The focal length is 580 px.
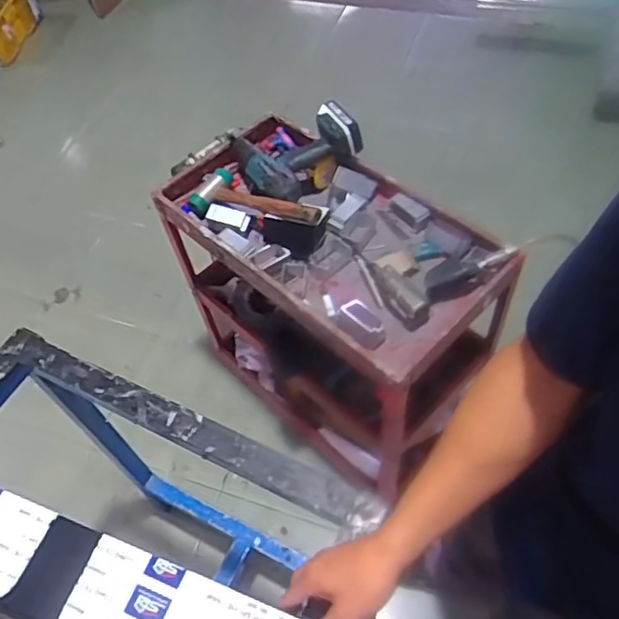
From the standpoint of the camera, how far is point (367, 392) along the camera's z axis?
1164 mm

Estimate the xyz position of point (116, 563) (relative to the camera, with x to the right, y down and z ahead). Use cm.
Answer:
(-21.2, 28.0, 64.1)

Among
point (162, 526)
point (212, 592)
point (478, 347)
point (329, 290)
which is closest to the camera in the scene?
point (212, 592)

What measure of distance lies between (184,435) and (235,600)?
0.236 m

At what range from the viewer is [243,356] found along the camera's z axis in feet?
5.495

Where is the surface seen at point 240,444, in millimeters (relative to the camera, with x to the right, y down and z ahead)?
(-91, 178, 770)

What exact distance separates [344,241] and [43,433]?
1.168 m

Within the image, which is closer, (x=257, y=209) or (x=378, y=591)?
(x=378, y=591)

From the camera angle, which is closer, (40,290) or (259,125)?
(259,125)

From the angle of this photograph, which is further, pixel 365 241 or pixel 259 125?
pixel 259 125

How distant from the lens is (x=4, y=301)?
199.8 centimetres

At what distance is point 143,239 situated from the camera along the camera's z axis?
210.6 centimetres

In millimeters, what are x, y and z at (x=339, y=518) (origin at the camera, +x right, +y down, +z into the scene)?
(37, 257, 713)

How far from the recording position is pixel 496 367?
499 millimetres

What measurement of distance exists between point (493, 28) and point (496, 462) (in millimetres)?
2483

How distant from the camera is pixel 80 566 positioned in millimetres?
644

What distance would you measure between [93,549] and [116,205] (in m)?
1.900

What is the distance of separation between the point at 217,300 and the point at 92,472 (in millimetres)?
663

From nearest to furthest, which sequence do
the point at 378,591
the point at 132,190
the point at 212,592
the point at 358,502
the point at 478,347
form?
the point at 378,591
the point at 212,592
the point at 358,502
the point at 478,347
the point at 132,190

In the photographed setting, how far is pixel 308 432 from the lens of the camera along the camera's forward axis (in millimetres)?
1625

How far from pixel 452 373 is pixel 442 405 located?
0.079 meters

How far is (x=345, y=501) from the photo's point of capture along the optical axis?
2.376ft

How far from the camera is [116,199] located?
234.5cm
